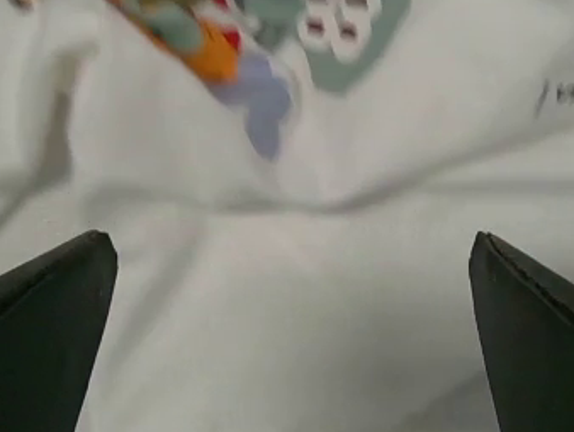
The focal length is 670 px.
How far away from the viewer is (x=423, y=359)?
0.252 metres

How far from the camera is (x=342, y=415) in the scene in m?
0.264

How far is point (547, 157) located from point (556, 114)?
15 mm

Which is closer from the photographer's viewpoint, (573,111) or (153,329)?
(573,111)

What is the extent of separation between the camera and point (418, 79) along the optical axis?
0.796 ft

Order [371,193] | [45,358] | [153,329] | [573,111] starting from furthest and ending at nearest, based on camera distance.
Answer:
[153,329], [371,193], [573,111], [45,358]

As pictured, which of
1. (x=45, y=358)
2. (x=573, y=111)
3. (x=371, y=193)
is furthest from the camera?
(x=371, y=193)

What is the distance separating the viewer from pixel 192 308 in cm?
28.2

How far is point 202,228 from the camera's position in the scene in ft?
0.907

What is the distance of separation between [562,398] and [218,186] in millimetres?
191

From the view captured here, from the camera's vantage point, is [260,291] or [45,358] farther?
[260,291]

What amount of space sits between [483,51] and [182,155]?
0.398ft

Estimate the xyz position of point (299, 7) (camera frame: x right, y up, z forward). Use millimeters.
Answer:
(5, 80, 253)

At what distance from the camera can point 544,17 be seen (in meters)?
0.226

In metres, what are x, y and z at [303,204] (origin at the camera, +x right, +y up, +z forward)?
(0.007, 0.005, 0.262)

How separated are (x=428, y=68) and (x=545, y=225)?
0.070 metres

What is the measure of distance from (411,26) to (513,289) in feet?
0.486

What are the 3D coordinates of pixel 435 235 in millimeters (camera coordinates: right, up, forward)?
(55, -7, 246)

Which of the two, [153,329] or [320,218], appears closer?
[320,218]

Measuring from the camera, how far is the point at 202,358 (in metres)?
0.283

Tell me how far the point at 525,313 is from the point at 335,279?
15.0cm

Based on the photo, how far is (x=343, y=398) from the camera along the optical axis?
26.3cm

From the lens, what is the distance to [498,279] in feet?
0.426
